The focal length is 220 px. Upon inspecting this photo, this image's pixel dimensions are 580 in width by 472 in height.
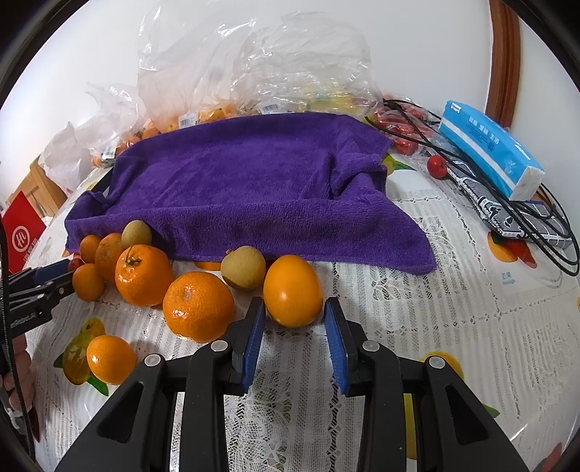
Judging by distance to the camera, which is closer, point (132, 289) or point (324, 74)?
point (132, 289)

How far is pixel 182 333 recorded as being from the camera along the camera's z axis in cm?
10.1

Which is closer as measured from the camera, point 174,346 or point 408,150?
point 174,346

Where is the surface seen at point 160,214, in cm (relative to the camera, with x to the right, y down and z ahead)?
(-9.6, -2.3, 13.8)

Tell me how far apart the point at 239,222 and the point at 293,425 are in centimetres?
11.9

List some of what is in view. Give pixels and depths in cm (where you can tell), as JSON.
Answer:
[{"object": "tan longan", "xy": [243, 267], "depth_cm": 12.4}, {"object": "red box", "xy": [22, 232]}, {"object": "small red fruit", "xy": [437, 166], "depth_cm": 20.4}, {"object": "mandarin", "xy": [198, 307], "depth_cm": 10.0}, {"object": "blue tissue pack", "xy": [489, 149]}, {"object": "smooth orange", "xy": [293, 289], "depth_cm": 10.8}]

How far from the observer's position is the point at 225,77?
27.0 centimetres

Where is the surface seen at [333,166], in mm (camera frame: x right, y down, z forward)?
(36, -75, 197)

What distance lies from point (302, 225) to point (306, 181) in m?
0.083

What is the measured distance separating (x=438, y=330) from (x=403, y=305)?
29 mm

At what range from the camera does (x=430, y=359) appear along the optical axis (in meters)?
0.063

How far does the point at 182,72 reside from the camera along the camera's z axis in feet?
0.737

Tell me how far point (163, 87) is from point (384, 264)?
1.232ft

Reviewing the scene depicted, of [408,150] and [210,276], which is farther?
[408,150]

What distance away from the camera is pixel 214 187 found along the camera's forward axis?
21.0 cm

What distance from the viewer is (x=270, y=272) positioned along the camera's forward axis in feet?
0.387

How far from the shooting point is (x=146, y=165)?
0.275 meters

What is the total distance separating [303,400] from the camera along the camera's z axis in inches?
3.70
